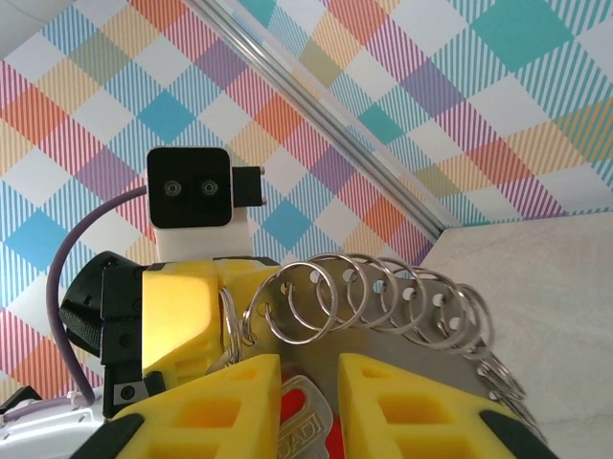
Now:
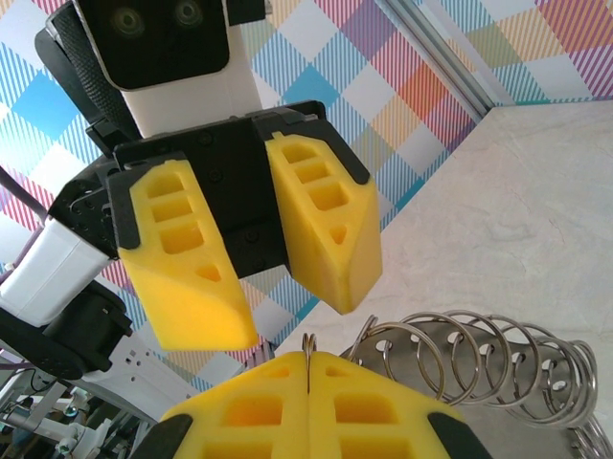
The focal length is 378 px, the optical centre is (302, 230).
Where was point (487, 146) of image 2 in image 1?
[446, 262]
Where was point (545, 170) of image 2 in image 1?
[500, 278]
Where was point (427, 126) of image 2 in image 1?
[391, 248]
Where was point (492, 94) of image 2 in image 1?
[442, 218]
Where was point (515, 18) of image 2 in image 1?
[450, 161]
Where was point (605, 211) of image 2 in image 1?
[557, 308]
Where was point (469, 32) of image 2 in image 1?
[416, 171]
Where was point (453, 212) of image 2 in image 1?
hidden
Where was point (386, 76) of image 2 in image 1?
[351, 206]
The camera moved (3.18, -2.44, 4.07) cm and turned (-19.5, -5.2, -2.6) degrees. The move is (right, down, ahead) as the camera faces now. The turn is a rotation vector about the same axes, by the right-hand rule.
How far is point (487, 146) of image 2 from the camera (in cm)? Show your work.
Match in image 1: (446, 262)
Lens distortion: small
With the camera's turn undone = (446, 262) rotated by (19.5, 5.2, 2.6) degrees = (493, 138)
Shift in y = 138 - 146 = -8 px, too small to triangulate
Depth ≈ 70.5 cm
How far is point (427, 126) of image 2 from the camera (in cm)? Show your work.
Match in image 1: (391, 248)
Lens distortion: small
With the camera's turn undone = (391, 248) rotated by (19.5, 5.2, 2.6) degrees = (435, 120)
Shift in x = 435 - 427 = 8 px, too small to triangulate
Depth ≈ 83.1 cm
